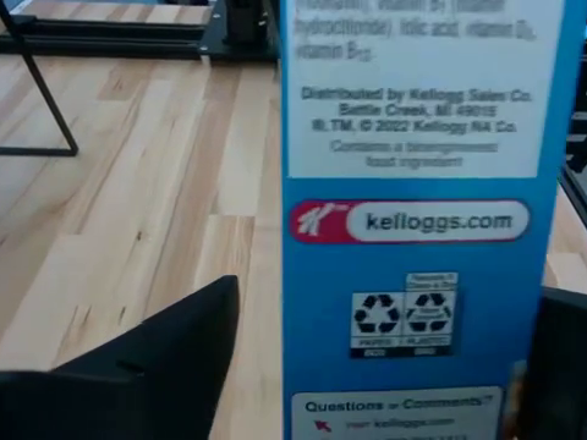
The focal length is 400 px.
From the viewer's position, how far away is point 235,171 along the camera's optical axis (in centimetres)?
42.1

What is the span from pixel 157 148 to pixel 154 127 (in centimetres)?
4.0

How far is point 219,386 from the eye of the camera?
0.090m

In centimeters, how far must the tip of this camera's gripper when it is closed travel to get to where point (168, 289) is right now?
25.0

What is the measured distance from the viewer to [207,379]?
0.083m

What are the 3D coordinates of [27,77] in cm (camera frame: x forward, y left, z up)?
(53.5, 35.4, 19.0)

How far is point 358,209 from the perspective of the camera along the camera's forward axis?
2.44 inches

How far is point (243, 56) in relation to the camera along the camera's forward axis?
21.69 inches

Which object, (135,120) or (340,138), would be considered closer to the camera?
(340,138)

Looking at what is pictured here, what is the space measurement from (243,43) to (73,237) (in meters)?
0.353

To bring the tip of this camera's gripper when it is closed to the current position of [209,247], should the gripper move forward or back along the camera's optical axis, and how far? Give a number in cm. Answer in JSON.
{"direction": "forward", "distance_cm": 24.6}

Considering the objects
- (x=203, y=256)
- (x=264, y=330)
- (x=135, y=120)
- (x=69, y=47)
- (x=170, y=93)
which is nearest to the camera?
(x=264, y=330)

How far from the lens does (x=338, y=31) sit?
0.055 m

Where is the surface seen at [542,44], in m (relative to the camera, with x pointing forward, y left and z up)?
(0.055, -0.036, 0.025)

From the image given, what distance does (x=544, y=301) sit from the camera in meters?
0.073

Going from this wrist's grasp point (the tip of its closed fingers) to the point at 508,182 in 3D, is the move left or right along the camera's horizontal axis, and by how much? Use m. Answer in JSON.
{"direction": "right", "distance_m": 0.020}

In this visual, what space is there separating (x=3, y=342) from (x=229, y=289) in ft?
0.948

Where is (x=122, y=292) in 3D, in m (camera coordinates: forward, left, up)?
(0.324, 0.138, -0.059)

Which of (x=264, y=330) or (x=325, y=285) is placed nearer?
(x=325, y=285)

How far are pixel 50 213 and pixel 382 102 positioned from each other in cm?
40.2

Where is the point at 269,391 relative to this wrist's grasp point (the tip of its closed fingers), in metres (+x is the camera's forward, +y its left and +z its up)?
(0.165, 0.030, -0.099)

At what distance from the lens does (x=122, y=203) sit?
0.389 meters

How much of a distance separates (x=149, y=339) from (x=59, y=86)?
56.9cm

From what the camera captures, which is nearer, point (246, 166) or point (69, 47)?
point (246, 166)

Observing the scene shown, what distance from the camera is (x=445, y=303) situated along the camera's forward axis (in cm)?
6.6

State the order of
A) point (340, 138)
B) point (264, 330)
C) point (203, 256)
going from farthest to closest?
1. point (203, 256)
2. point (264, 330)
3. point (340, 138)
